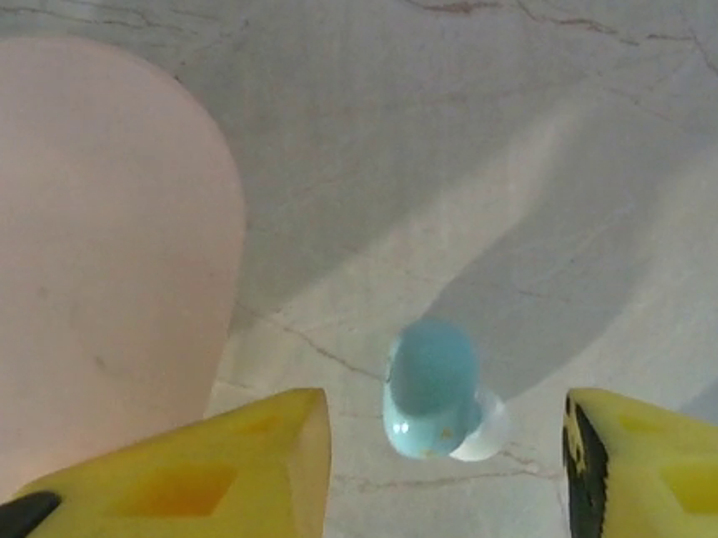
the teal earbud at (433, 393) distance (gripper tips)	0.010 meters
